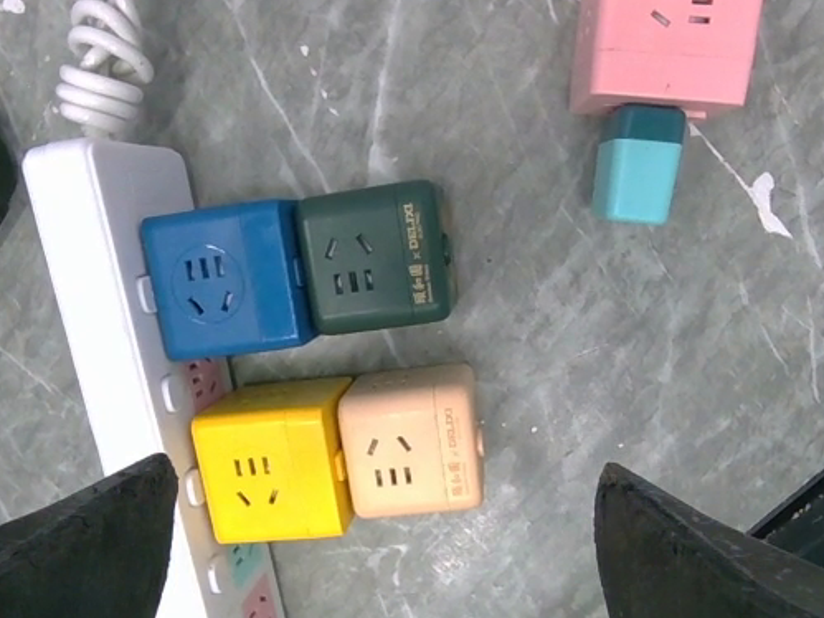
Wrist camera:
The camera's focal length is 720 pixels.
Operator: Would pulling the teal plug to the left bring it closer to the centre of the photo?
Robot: yes
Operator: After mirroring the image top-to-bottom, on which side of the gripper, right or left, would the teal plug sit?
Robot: right
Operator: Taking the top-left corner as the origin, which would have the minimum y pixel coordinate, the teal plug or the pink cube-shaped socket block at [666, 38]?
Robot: the pink cube-shaped socket block
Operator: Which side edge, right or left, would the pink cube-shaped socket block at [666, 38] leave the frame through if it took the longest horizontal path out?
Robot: left
